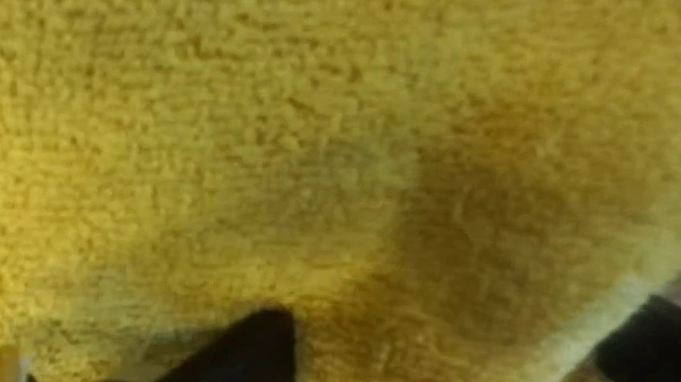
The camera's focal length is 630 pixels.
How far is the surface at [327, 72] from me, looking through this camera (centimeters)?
~12.1 centimetres
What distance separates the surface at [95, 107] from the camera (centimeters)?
~11.6 centimetres
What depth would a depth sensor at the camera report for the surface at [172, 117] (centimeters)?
~12.0 centimetres
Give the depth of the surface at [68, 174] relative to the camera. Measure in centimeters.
~12.0 centimetres
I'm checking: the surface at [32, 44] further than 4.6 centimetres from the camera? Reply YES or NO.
YES
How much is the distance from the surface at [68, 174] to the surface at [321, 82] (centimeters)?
~5.2 centimetres
